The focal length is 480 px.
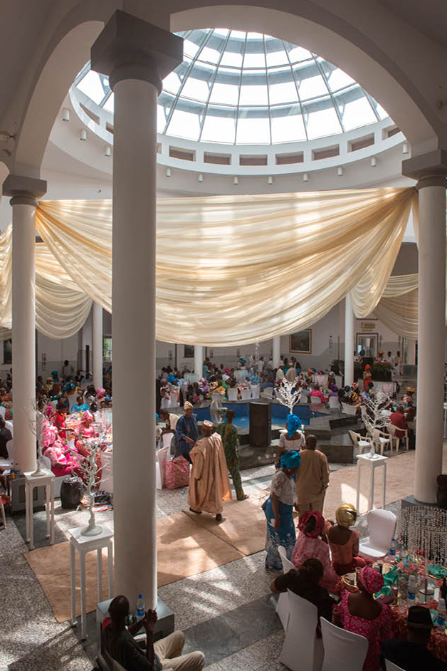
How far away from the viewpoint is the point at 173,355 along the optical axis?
22.4 meters

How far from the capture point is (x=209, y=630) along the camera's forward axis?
3.72m

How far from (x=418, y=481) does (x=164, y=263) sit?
334cm

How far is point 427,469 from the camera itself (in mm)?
4770

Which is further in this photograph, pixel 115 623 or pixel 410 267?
pixel 410 267

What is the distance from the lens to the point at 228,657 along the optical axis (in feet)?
11.2

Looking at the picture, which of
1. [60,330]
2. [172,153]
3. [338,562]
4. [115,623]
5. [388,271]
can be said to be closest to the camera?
[115,623]

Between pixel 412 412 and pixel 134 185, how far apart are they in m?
8.93

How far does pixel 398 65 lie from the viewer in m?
4.22

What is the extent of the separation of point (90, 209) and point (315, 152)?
1167cm

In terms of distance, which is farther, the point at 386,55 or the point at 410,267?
the point at 410,267

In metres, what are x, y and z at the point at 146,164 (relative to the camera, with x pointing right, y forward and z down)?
(-0.51, 3.18, -1.14)

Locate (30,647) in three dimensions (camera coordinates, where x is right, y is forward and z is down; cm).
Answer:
(-141, 350, 228)

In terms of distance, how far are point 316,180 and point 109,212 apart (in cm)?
1150

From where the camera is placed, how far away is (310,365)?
23.5 m

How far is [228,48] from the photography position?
12.0 metres

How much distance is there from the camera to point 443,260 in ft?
15.3

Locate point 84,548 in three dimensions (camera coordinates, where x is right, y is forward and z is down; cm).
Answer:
(-106, 364, 162)

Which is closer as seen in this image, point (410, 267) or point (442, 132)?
point (442, 132)

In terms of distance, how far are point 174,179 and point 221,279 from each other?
10.4 m

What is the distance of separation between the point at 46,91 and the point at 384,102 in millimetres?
3298

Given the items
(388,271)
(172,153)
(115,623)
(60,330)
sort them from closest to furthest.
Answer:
(115,623) < (388,271) < (60,330) < (172,153)

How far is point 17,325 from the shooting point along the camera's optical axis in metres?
5.80
